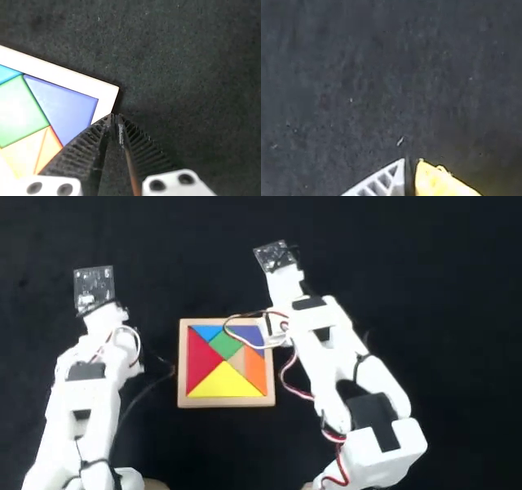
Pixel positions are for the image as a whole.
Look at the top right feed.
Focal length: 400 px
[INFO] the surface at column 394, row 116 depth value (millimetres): 170
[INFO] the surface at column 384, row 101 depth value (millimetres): 171
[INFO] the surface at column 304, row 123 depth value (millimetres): 172
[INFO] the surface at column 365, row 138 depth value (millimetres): 169
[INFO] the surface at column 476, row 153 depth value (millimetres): 163
